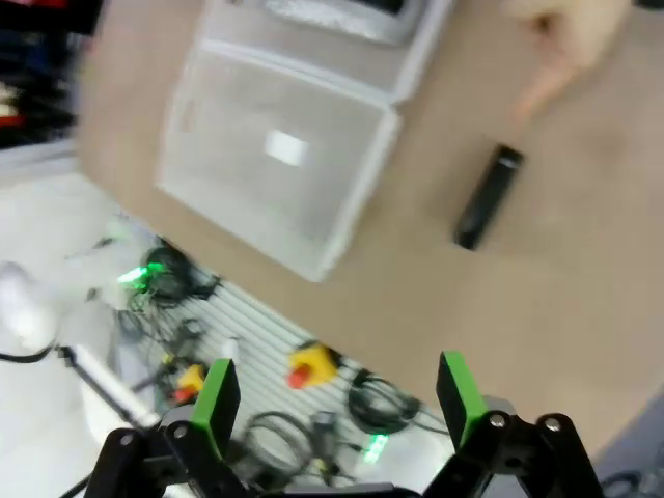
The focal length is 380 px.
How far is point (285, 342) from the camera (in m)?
0.75
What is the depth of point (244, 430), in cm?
88.7
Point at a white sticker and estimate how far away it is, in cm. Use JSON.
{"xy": [284, 147], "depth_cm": 48.4}
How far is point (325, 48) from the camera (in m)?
0.42
